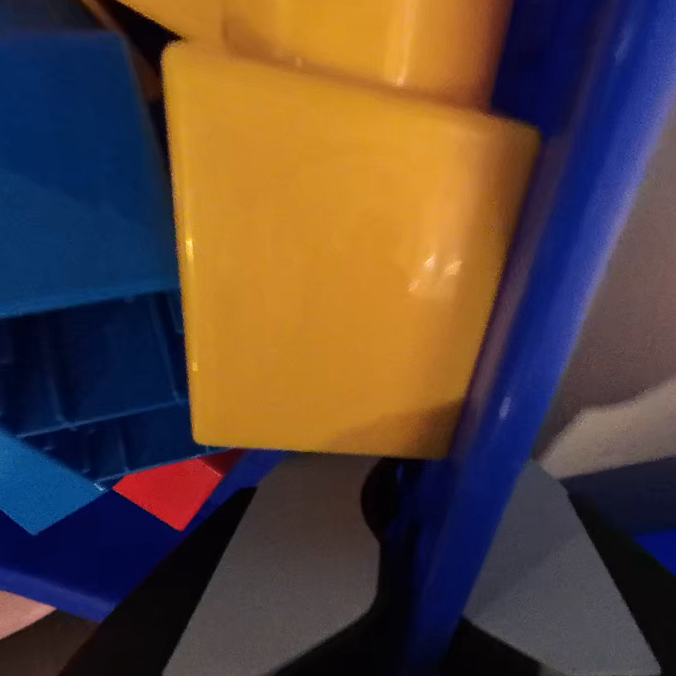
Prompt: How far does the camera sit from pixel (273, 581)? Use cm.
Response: 7.4 cm

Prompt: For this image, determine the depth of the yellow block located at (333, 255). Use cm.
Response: 5.6 cm

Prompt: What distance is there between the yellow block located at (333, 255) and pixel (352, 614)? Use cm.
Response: 4.8 cm

